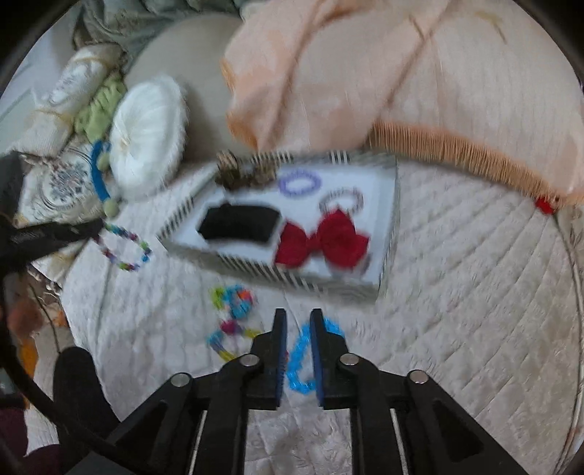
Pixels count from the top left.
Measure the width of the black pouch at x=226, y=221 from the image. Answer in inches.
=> About 1.8 in.
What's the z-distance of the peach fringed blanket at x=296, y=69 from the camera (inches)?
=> About 12.1 in.
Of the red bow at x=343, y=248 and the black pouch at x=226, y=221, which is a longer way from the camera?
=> The black pouch.
